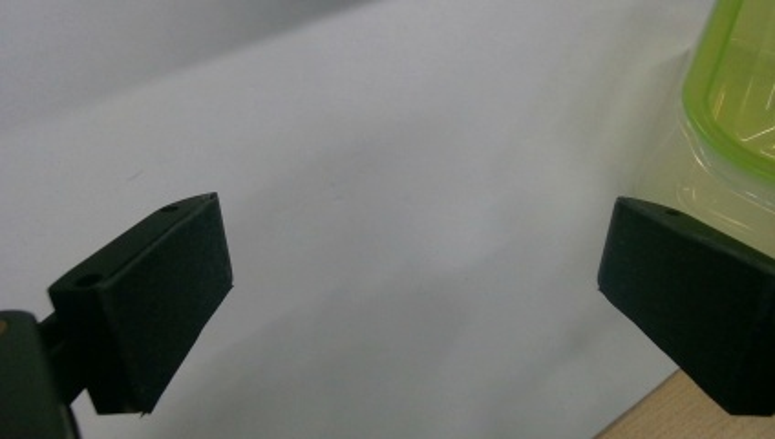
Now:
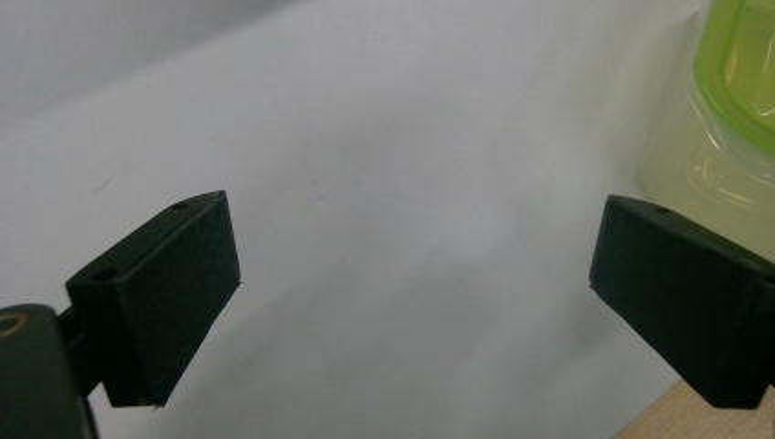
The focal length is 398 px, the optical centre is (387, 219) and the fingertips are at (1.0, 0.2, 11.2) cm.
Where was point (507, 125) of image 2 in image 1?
[512, 141]
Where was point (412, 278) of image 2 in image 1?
[417, 278]
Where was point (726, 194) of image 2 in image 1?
[715, 215]
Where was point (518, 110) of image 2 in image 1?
[523, 129]
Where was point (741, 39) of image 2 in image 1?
[726, 77]
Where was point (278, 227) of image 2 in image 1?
[291, 226]
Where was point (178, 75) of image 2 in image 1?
[207, 81]
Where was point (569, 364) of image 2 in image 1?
[562, 363]
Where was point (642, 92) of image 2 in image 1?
[637, 117]
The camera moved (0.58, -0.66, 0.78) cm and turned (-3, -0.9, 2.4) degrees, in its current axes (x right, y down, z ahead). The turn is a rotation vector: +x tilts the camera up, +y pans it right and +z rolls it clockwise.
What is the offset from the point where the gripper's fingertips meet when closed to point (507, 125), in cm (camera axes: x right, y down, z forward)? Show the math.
Same point in image 1: (512, 141)
Lens distortion: small
Without the rotation = (512, 141) rotated by (3, 0.9, -2.4) degrees = (517, 113)
Shift in y = 113 - 125 = -12 px
Pixels from centre = 113 - 219 = -106 px
Depth = (focal length * move down - pixels from centre * move ahead) / shift = (398 * (-0.66) - (-106) * 0.78) / (-12) = (-262.68 - (-82.68)) / (-12) = -180 / (-12) = 15.0 cm
Right of the camera = (x - centre x) * depth / focal length = (507 - 387) * 15.0 / 398 = 4.5 cm
Down from the camera = (y - centre y) * depth / focal length = (125 - 219) * 15.0 / 398 = -3.5 cm
Offset = (right, down, depth) - fingertips = (4.5, -3.5, 15.0) - (1.0, 0.2, 11.2) = (3.5, -3.7, 3.8) cm
Would the fingertips close on that exact spot? no
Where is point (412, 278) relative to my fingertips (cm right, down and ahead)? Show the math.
Same point in image 1: (417, 278)
Lens distortion: small
Without the rotation = (417, 278) rotated by (3, 0.9, -2.4) degrees = (425, 255)
Shift in y = 255 - 278 = -23 px
Pixels from centre = 255 - 219 = 36 px
Depth = (focal length * move down - pixels from centre * move ahead) / shift = (398 * (-0.66) - 36 * 0.78) / (-23) = (-262.68 - 28.08) / (-23) = -290.76 / (-23) = 12.6 cm
Right of the camera = (x - centre x) * depth / focal length = (412 - 387) * 12.6 / 398 = 0.8 cm
Down from the camera = (y - centre y) * depth / focal length = (278 - 219) * 12.6 / 398 = 1.9 cm
Offset = (right, down, depth) - fingertips = (0.8, 1.9, 12.6) - (1.0, 0.2, 11.2) = (-0.2, 1.7, 1.4) cm
Would the fingertips close on that exact spot? no
